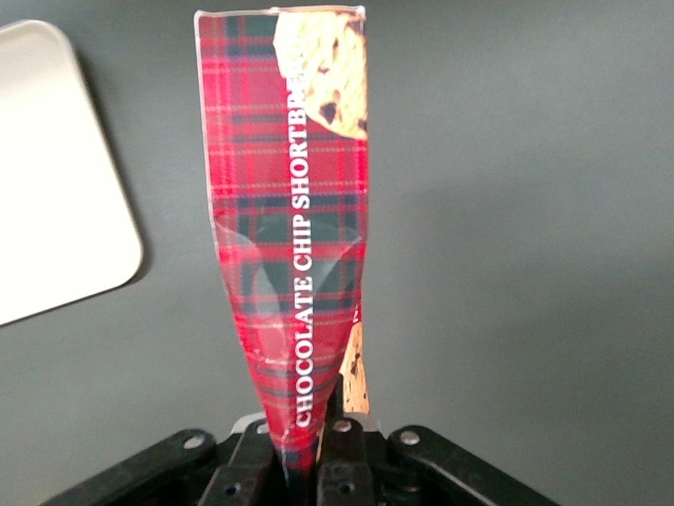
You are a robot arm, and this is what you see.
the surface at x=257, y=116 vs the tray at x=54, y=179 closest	surface at x=257, y=116
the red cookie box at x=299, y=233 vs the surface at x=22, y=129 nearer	red cookie box at x=299, y=233
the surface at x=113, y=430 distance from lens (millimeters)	409
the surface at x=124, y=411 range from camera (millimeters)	407
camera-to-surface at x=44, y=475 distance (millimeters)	415
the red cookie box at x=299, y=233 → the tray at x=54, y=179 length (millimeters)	399
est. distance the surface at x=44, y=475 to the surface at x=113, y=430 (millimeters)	87
